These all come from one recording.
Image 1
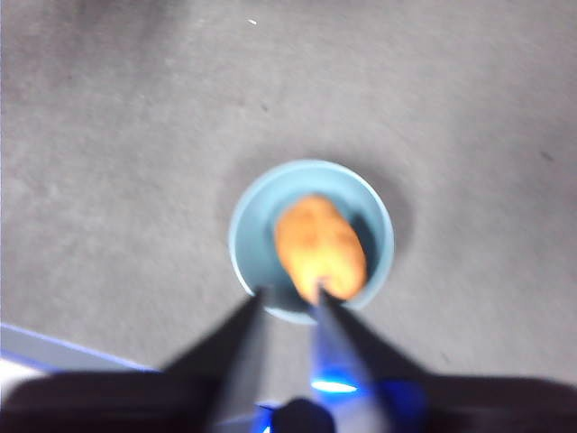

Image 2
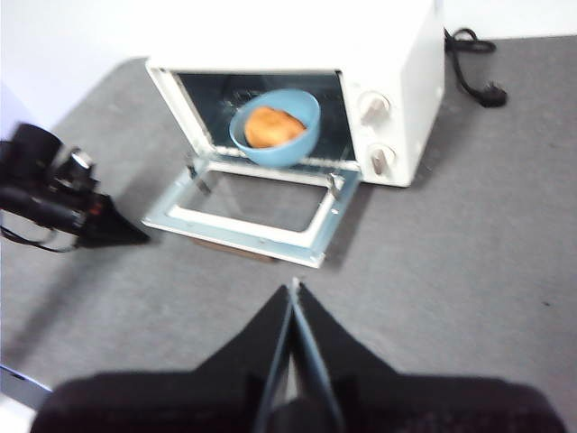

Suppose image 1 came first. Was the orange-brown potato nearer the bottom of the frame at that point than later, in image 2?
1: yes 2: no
1
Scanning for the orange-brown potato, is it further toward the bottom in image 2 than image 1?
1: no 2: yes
1
